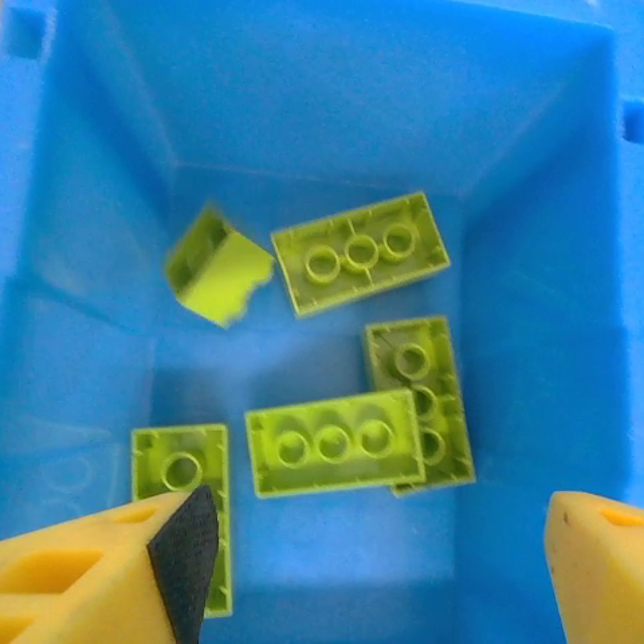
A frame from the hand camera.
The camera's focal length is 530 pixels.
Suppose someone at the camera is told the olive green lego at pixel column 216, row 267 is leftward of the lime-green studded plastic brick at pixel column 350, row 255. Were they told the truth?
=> yes
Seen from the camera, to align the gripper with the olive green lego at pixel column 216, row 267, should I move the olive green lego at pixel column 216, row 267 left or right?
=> right
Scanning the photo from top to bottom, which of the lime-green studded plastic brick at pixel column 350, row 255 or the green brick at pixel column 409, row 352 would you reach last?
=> the green brick
